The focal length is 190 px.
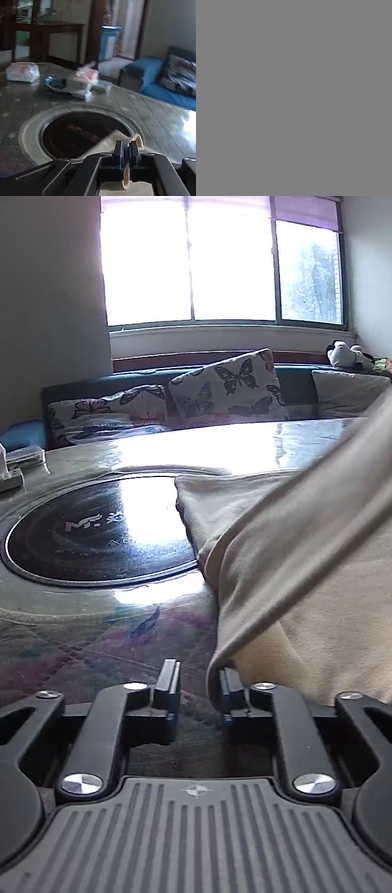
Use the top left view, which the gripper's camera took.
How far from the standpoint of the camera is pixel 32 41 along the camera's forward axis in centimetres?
281.6

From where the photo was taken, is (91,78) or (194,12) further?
(194,12)

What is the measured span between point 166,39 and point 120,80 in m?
0.96

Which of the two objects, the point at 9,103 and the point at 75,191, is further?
the point at 9,103

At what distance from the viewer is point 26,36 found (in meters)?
3.66

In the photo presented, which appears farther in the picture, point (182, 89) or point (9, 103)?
point (182, 89)

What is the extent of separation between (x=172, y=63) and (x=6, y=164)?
192.8cm

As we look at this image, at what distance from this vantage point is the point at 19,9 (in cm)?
408.9

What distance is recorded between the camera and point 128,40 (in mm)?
4638

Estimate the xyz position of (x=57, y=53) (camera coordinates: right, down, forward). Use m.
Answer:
(-0.660, -0.711, 2.946)

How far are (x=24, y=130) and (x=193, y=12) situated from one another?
216.0 cm

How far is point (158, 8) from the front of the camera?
2.04m

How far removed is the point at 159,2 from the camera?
2.01 metres

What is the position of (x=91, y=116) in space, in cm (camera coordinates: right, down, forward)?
(-2.1, 5.5, 55.8)

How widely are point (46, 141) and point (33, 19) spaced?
114.55 inches

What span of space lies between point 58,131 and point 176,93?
145.0 cm

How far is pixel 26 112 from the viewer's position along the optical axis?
1.764ft

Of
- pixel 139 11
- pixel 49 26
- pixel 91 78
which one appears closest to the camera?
pixel 91 78

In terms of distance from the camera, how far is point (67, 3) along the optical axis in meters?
2.73

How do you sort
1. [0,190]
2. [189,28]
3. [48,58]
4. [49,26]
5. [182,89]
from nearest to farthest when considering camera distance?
[0,190] → [182,89] → [189,28] → [49,26] → [48,58]

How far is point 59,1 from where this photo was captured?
2805 millimetres

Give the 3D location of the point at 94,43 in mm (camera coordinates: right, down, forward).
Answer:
(-63, -826, 2784)
